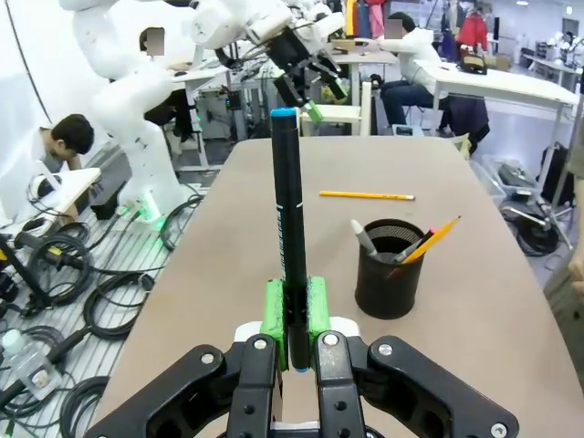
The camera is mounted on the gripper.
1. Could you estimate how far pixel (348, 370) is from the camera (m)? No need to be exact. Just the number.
0.09
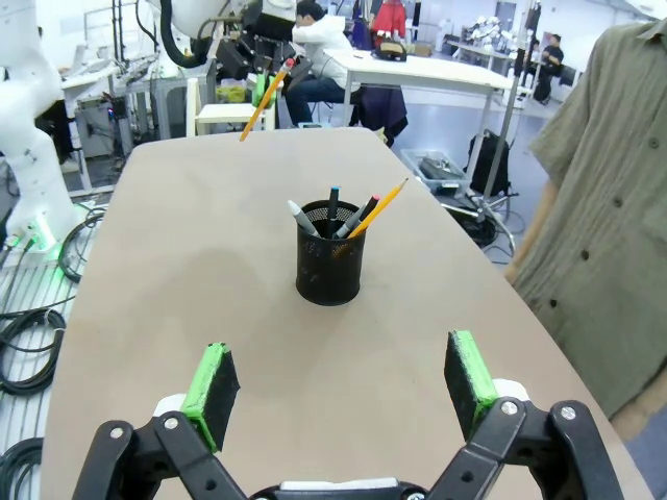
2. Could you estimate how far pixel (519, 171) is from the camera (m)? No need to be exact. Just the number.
3.01
